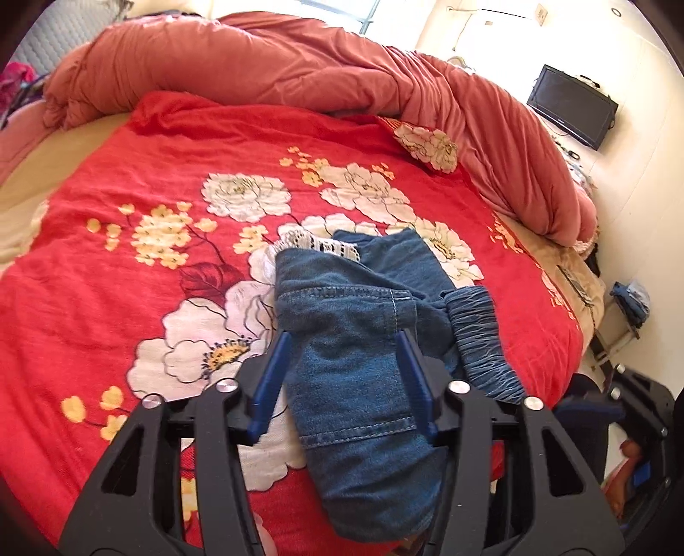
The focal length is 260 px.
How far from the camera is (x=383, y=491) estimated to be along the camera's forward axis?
0.09 m

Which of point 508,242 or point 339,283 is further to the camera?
point 508,242

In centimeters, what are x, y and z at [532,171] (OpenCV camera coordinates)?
(48.6, -26.0, 50.2)

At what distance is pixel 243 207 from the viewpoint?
0.27 meters

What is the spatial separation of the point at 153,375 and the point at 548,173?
2.556 feet

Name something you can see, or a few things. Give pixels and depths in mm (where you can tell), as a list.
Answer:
- ruched elastic waistband (478, 337): 146 mm
- salmon duvet (256, 64): 394 mm
- dark screen (573, 107)
- red flowered blanket (170, 170): 273 mm

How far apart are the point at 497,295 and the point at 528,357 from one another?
100 millimetres

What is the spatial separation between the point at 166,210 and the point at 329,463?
0.883 feet

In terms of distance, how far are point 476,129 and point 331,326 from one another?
69.6cm

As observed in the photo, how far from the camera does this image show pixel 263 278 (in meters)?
0.21

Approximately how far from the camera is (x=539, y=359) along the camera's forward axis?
0.756ft

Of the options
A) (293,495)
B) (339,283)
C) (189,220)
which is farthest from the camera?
(189,220)

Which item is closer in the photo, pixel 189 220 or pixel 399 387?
pixel 399 387

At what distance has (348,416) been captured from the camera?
0.372ft

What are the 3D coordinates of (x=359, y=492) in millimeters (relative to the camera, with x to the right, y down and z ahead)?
(8, 96, 87)

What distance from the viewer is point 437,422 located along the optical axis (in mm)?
65

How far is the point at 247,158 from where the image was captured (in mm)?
355

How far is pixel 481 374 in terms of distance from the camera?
13.1cm
